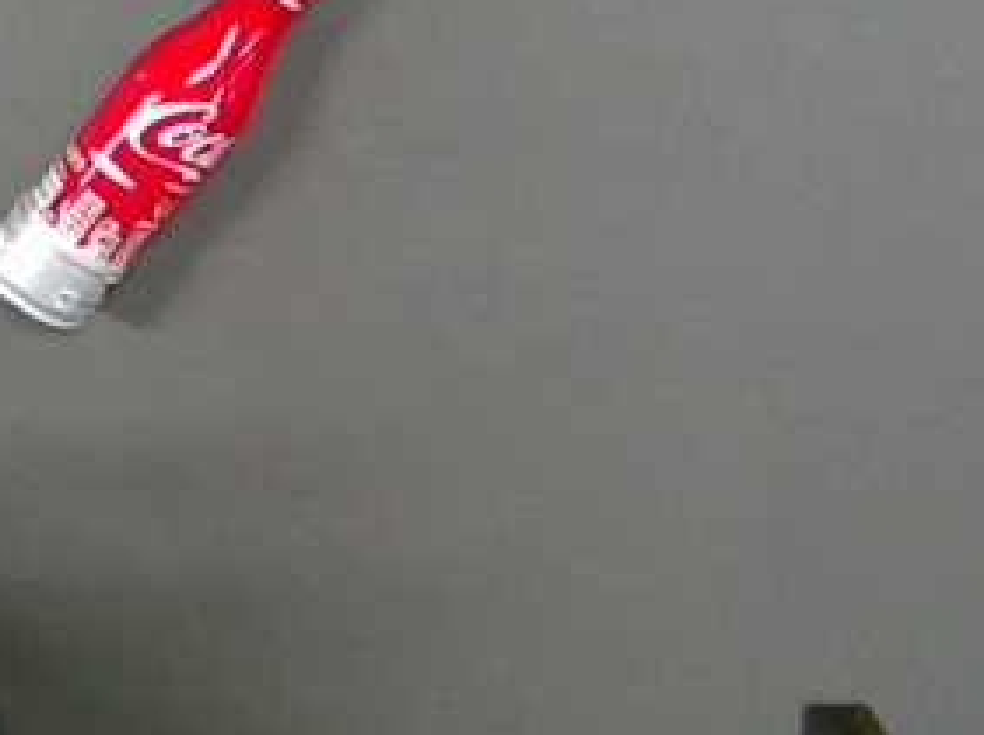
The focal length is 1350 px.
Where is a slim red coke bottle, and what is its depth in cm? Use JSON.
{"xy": [183, 99], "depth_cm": 53.1}
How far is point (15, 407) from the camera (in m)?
0.61
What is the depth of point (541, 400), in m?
0.60
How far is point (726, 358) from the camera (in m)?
0.60
